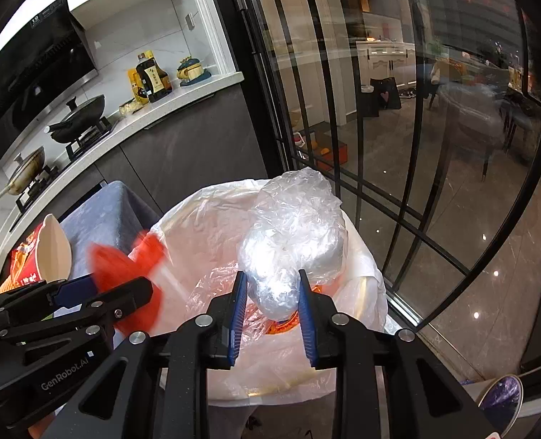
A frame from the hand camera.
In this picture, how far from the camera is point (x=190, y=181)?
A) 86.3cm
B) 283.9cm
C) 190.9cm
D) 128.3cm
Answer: A
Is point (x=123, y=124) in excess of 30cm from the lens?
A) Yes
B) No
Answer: A
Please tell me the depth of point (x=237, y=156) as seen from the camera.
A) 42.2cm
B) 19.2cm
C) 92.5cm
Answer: C
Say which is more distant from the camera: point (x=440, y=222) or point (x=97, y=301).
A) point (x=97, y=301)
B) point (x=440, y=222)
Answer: B
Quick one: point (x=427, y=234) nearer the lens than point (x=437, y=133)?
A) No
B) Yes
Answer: A
